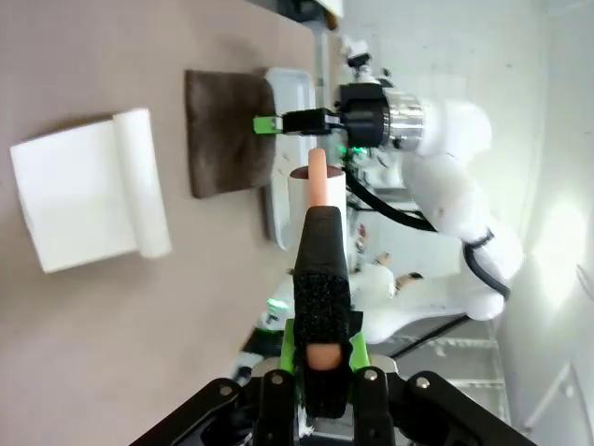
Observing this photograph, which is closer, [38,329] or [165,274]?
[38,329]

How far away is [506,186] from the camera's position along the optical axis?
314.6 centimetres

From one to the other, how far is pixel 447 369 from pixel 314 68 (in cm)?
336.9

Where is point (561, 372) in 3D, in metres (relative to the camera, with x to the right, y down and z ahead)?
(2.080, 1.163, 1.877)

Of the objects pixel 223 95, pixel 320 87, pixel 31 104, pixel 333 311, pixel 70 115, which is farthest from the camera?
pixel 320 87

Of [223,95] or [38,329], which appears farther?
[223,95]

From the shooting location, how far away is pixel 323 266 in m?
0.117

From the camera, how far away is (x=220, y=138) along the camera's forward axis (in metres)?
0.452

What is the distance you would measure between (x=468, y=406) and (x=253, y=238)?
1.787ft

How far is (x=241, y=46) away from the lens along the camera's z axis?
49.1 cm

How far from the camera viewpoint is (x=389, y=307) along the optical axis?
886 mm

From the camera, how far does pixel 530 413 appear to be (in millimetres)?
2211

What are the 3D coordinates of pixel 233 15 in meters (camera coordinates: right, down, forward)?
(-0.099, -0.322, 0.452)

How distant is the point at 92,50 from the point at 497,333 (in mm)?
4439

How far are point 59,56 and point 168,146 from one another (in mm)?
173

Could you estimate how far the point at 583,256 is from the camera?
1897mm

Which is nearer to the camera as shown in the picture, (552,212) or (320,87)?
(320,87)

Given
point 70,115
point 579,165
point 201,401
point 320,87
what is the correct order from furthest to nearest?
point 579,165 → point 320,87 → point 70,115 → point 201,401

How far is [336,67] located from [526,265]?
9.359 ft

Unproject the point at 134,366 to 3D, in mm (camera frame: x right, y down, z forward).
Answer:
(-180, 157, 320)

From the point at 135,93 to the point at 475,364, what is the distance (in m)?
3.915

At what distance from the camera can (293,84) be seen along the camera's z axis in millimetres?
734

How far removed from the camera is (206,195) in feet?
1.424
